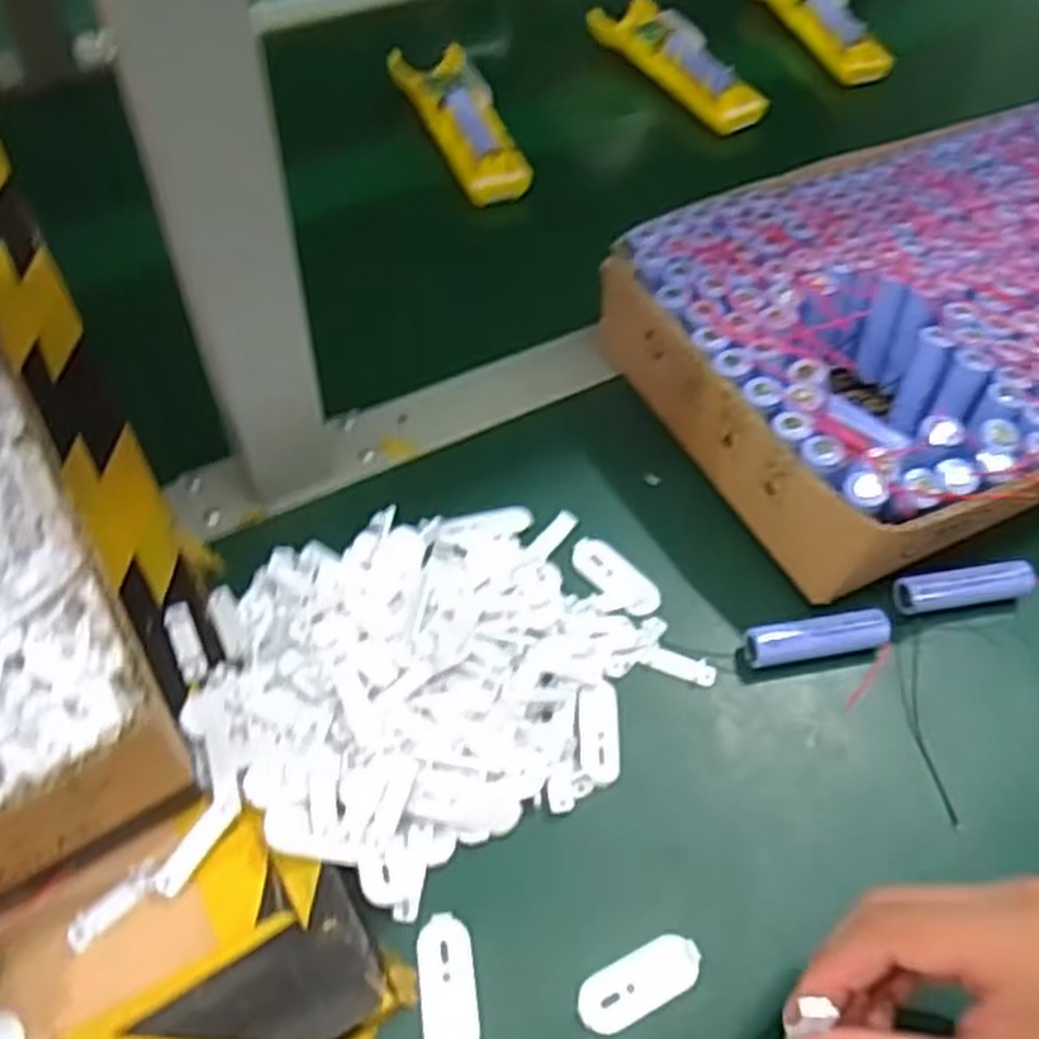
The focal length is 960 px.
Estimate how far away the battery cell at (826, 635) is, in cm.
44.6
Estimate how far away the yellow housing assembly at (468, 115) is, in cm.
68.3
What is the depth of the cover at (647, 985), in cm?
36.2
